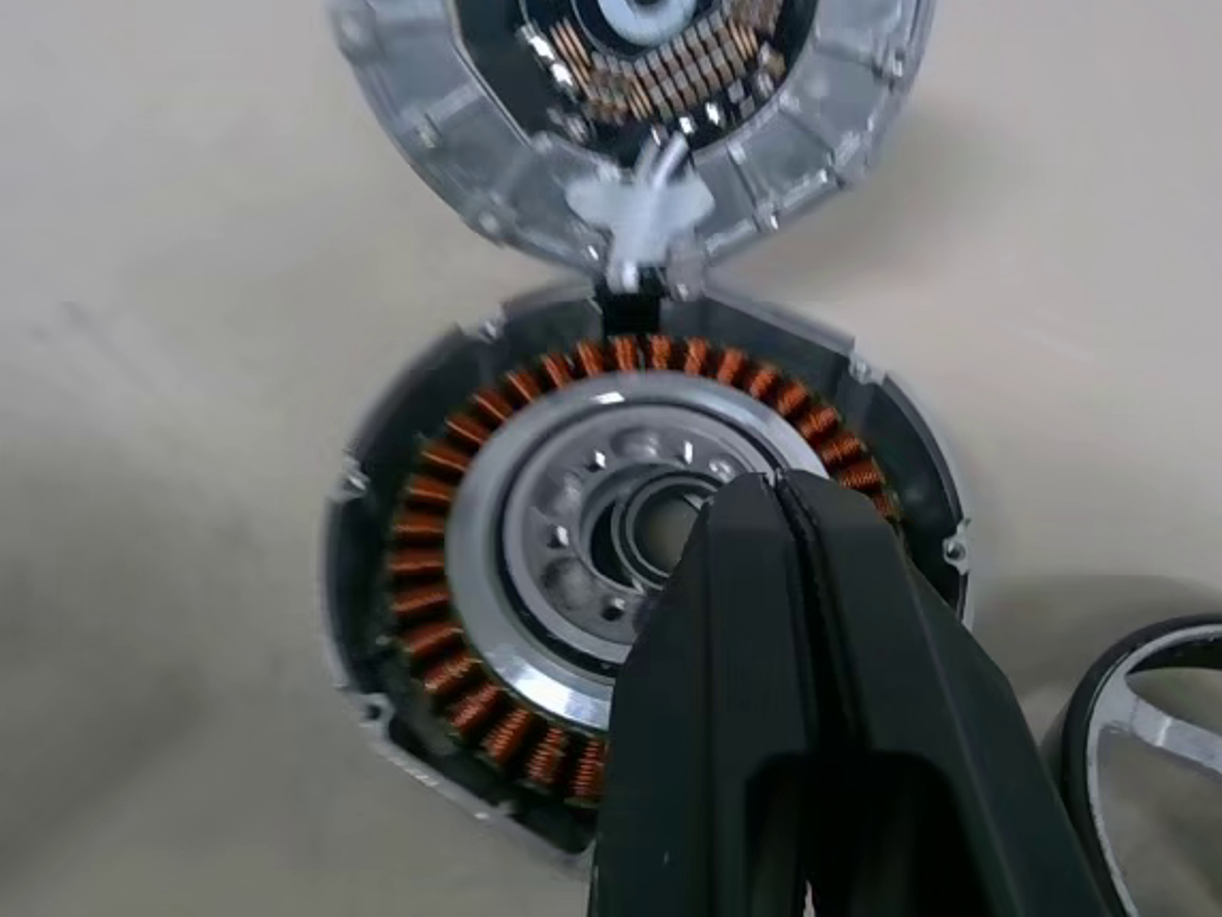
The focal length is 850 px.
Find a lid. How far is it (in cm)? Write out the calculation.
Pixel: (629, 78)
Edges: (366, 90), (906, 90)
Size in the image = 906 - 366 = 540 px
Physical size ~ 8.6 cm
Depth = focal length * physical size / size in the image = 850 * 8.6 / 540 = 13.5 cm
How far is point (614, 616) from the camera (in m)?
0.118
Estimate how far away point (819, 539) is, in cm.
7.7
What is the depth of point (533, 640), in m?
0.116
